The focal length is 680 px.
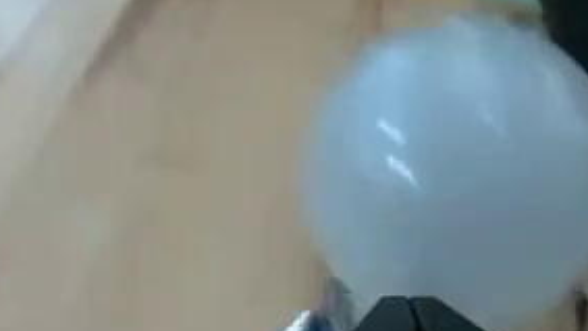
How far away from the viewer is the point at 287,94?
13.57 inches

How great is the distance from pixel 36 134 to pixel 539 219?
264 mm

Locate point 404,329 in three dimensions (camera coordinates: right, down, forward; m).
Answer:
(0.015, 0.022, 0.088)

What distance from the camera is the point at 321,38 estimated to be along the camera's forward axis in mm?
379

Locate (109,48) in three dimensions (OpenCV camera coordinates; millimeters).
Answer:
(-98, -62, 376)

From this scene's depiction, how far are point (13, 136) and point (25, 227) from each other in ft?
0.20

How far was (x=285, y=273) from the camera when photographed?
264 mm

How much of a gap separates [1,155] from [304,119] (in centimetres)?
14.0

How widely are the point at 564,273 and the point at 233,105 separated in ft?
0.76

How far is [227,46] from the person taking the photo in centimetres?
37.5

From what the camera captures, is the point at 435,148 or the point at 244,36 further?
the point at 244,36

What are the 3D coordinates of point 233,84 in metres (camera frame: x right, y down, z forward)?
(-0.030, -0.041, 0.352)

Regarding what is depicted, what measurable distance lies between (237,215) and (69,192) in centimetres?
7.5

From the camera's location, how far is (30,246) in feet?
0.91

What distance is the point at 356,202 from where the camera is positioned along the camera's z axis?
0.13 m

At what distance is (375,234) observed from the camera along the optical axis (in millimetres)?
128

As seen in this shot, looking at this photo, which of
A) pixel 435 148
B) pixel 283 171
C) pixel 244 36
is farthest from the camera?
pixel 244 36

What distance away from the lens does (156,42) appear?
380 mm

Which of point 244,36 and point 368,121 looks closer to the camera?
point 368,121

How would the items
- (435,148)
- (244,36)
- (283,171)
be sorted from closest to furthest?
(435,148), (283,171), (244,36)

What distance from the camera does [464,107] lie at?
0.415 feet

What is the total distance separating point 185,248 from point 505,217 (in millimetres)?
174
